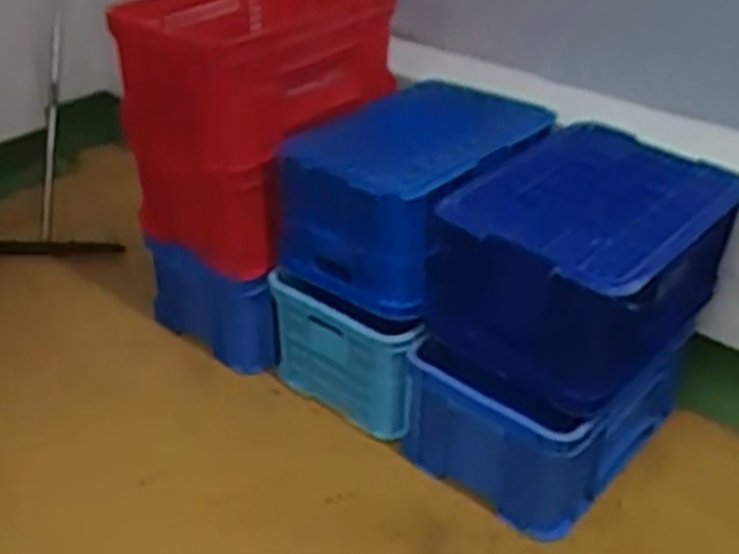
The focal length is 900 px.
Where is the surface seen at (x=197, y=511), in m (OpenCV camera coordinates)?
(-0.341, 0.465, 1.782)

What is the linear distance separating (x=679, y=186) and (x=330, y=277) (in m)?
0.68

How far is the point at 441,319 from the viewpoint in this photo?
64.31 inches

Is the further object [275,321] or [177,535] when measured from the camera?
[275,321]

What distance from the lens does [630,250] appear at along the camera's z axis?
146.3 centimetres

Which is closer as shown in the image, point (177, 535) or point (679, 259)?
point (679, 259)

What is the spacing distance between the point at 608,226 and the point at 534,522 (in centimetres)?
56.3

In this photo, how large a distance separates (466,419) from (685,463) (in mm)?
460

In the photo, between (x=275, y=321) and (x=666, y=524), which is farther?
(x=275, y=321)

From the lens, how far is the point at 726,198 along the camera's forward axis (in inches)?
64.76

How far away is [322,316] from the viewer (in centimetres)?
184.2

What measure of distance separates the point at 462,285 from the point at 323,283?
1.119 ft

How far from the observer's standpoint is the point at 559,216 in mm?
1538

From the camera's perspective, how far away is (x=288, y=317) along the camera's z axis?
6.281ft

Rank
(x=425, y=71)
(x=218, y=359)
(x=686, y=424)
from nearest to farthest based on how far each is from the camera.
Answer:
(x=686, y=424) → (x=218, y=359) → (x=425, y=71)

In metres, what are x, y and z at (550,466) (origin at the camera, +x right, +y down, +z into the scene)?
(0.317, 0.332, 1.585)

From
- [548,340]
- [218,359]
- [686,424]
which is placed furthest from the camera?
[218,359]

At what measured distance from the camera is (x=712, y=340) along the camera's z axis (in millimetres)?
1873

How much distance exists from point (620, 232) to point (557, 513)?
526mm

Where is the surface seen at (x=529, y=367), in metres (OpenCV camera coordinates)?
(0.271, 0.154, 1.531)

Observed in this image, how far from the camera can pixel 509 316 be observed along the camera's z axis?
1.51 m

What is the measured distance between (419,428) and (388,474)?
5.15 inches

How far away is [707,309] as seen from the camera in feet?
6.02
